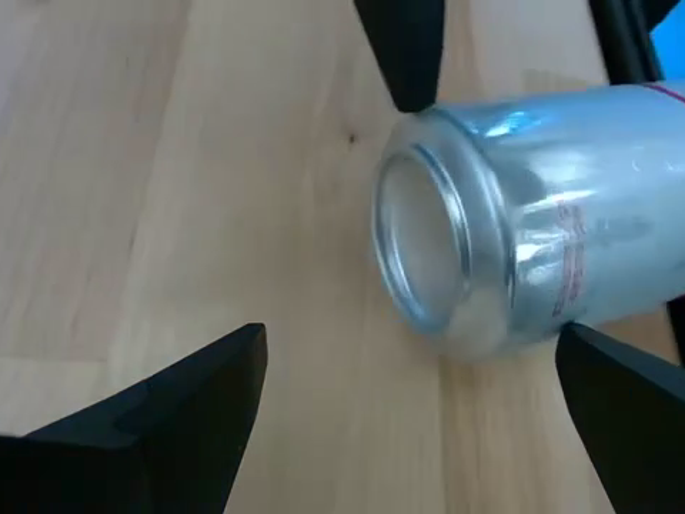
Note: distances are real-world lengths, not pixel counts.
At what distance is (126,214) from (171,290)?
27mm

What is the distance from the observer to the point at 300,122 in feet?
0.533

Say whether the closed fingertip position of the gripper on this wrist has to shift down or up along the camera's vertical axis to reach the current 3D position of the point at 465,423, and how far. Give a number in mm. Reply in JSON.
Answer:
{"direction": "down", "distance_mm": 27}

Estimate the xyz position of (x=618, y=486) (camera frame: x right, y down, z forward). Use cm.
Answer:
(5.0, 4.1, 8.0)

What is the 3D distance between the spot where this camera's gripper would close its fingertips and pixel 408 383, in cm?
2.8

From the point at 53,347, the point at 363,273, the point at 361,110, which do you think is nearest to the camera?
the point at 53,347

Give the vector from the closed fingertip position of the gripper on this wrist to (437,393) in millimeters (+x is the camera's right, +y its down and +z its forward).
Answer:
(13, 19, 23)

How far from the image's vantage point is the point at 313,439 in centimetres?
12.1

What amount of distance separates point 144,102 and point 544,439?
0.537ft

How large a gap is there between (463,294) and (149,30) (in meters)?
0.146

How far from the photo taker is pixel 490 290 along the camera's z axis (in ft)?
0.317

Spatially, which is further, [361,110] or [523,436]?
[361,110]

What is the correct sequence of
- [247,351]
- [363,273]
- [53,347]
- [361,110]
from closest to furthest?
[247,351], [53,347], [363,273], [361,110]

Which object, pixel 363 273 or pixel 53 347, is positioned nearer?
pixel 53 347

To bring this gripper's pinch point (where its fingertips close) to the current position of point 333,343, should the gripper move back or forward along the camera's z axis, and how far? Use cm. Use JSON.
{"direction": "forward", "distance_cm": 2.4}

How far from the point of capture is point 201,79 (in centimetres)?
16.2

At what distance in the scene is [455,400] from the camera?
13.2 centimetres

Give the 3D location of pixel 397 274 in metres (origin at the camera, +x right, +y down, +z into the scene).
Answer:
(0.015, 0.005, 0.126)

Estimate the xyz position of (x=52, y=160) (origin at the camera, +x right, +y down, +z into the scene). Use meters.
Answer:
(-0.086, -0.029, 0.140)

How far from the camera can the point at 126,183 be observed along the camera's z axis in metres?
0.141

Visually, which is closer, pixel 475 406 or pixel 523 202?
pixel 523 202

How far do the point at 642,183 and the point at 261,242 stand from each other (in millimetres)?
101

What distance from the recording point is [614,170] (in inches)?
3.89

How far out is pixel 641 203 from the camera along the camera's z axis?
0.098 metres

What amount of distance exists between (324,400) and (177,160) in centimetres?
8.7

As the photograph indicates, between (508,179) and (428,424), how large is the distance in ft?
0.236

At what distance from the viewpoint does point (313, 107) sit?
0.166 metres
